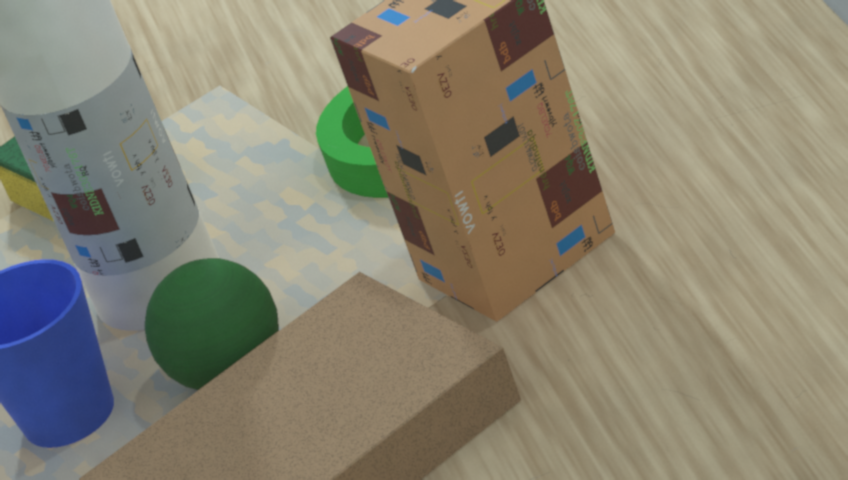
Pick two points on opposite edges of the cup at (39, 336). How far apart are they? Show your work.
Physical size ~ 10.1 cm
Edges: (19, 263), (69, 444)
Size in pixels = sqrt((69 - 19)**2 + (444 - 263)**2) = 188 px
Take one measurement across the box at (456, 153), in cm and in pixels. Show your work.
Physical size ~ 10.9 cm
Edges: (383, 181), (577, 110)
Size in pixels = sqrt((577 - 383)**2 + (181 - 110)**2) = 207 px
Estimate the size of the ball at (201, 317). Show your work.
Physical size ~ 6.8 cm
Edges: (152, 354), (257, 277)
Size in pixels = sqrt((257 - 152)**2 + (354 - 277)**2) = 130 px
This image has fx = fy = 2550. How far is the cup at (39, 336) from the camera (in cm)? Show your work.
Depth = focal length * physical size / size in pixels = 2550 * 10.1 / 188 = 137.0 cm
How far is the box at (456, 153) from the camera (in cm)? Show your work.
Depth = focal length * physical size / size in pixels = 2550 * 10.9 / 207 = 134.3 cm
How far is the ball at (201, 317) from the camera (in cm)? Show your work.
Depth = focal length * physical size / size in pixels = 2550 * 6.8 / 130 = 133.4 cm
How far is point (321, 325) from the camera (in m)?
1.320
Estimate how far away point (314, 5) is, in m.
1.668
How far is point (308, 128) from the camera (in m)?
1.549
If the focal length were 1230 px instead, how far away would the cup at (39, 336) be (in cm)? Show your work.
Depth = focal length * physical size / size in pixels = 1230 * 10.1 / 188 = 66.1 cm
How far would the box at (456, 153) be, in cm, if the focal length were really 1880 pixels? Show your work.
Depth = focal length * physical size / size in pixels = 1880 * 10.9 / 207 = 99.0 cm
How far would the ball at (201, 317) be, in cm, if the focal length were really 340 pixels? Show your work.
Depth = focal length * physical size / size in pixels = 340 * 6.8 / 130 = 17.8 cm
